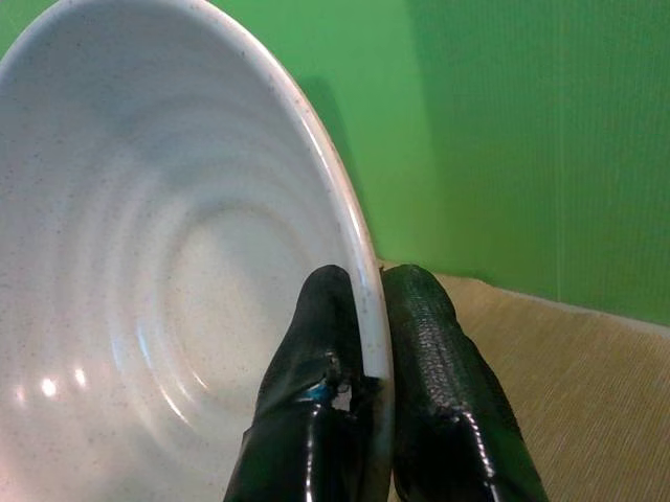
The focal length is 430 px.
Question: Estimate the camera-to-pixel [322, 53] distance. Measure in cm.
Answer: 32.1

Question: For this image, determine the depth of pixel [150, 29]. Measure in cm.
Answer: 9.8

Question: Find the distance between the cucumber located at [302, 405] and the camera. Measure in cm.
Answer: Not in this picture.

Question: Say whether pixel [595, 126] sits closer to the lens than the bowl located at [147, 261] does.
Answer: No.

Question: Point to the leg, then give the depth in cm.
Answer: No leg in this image.

